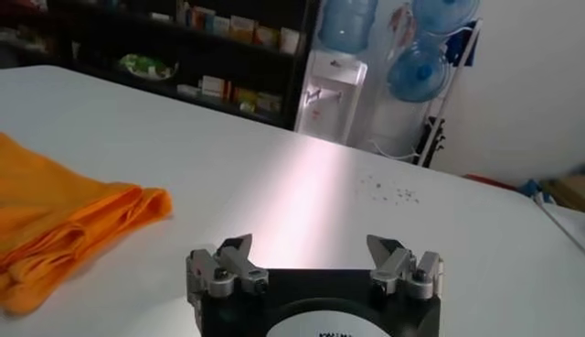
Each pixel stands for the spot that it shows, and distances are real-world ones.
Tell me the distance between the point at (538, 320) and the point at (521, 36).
1.83 metres
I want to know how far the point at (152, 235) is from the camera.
0.33 metres
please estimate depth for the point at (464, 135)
1.89 metres
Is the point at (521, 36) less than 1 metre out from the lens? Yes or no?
no
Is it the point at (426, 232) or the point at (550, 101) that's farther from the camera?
the point at (550, 101)
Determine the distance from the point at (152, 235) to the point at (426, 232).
0.37 metres
